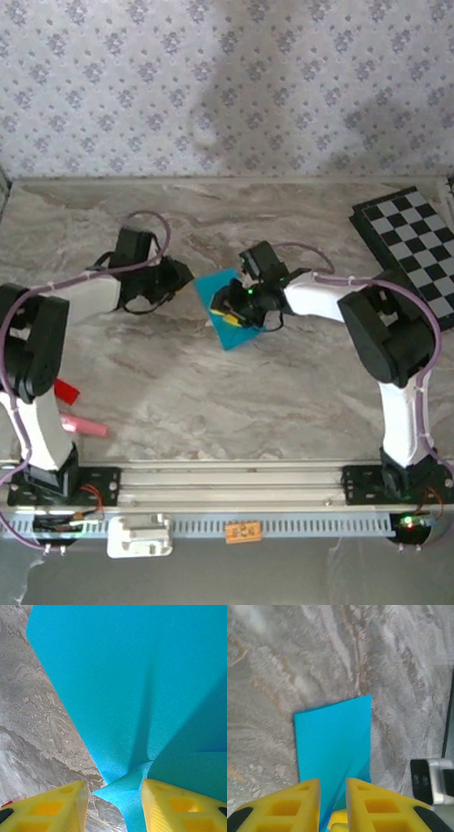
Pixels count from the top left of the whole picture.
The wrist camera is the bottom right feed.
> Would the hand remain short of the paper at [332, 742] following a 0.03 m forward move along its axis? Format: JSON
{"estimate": true}
